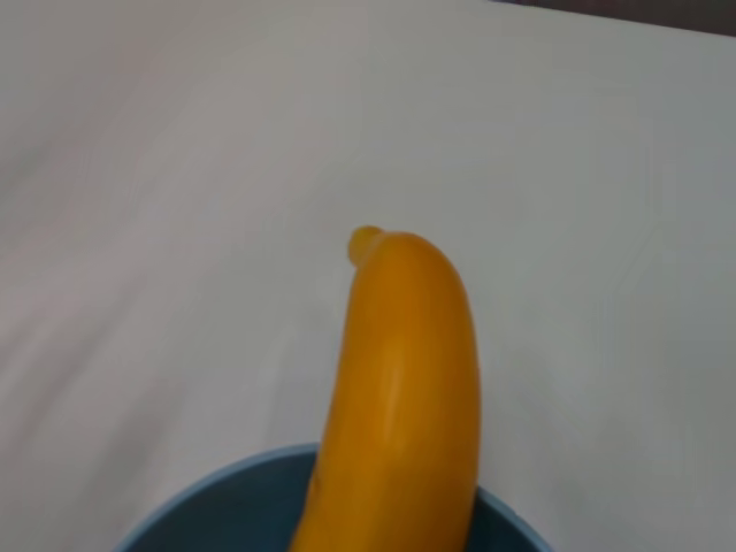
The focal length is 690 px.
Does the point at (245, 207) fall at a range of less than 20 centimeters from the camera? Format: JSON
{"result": false}
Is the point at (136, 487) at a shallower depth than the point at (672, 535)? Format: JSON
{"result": false}
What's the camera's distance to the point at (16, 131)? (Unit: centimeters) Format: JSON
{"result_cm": 42.1}
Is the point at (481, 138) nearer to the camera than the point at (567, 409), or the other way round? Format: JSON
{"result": "point at (567, 409)"}
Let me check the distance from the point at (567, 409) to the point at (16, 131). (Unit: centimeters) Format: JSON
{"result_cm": 35.5}
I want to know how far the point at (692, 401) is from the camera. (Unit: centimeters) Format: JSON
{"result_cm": 26.0}
